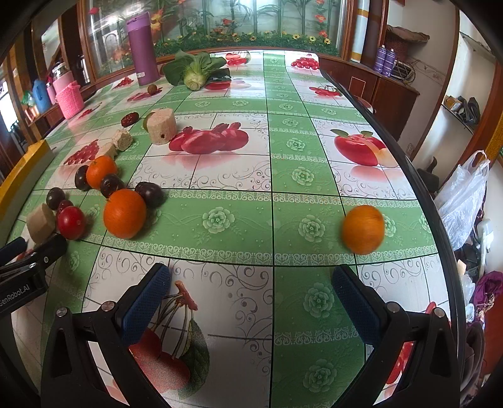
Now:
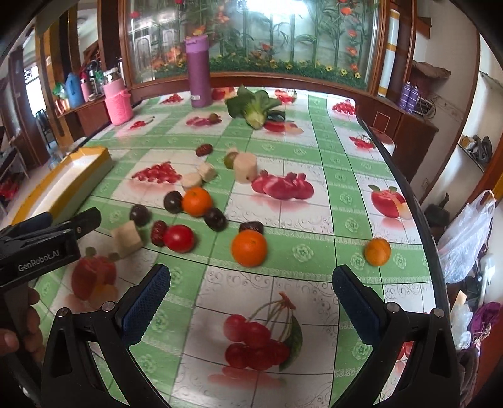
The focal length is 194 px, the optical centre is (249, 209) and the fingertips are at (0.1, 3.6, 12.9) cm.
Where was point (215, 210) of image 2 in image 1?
[110, 176]
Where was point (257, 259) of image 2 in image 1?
[130, 229]
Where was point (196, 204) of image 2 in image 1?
[95, 174]
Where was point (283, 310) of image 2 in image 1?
[179, 310]
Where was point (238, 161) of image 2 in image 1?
[152, 119]
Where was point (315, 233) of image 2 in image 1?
[241, 190]
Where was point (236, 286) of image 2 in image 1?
[125, 271]
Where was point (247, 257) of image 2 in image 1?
[120, 228]
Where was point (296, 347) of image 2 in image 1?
[200, 369]
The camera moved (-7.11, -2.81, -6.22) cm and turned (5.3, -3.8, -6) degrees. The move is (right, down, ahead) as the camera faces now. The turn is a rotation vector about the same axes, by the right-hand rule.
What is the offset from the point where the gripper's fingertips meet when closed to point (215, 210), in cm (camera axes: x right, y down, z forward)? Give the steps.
Match in image 1: (110, 176)
Lens distortion: too large to triangulate
Depth ≈ 20.4 cm
Right of the camera = (x - centre x) * depth / focal length = (215 - 249) * 20.4 / 194 = -3.6 cm
Down from the camera = (y - centre y) * depth / focal length = (210 - 209) * 20.4 / 194 = 0.1 cm
From the fingertips = (right, down, depth) - fingertips = (-3.6, 0.1, 20.4) - (0.1, 3.6, 12.9) = (-3.7, -3.5, 7.5) cm
Would the fingertips close on that exact spot? no
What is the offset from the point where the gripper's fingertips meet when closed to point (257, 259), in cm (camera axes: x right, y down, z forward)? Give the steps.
Match in image 1: (130, 229)
Lens distortion: too large to triangulate
Depth ≈ 17.2 cm
Right of the camera = (x - centre x) * depth / focal length = (257 - 249) * 17.2 / 194 = 0.7 cm
Down from the camera = (y - centre y) * depth / focal length = (259 - 209) * 17.2 / 194 = 4.4 cm
From the fingertips = (right, down, depth) - fingertips = (0.7, 4.4, 17.2) - (0.1, 3.6, 12.9) = (0.6, 0.8, 4.3) cm
Would the fingertips close on that exact spot? no
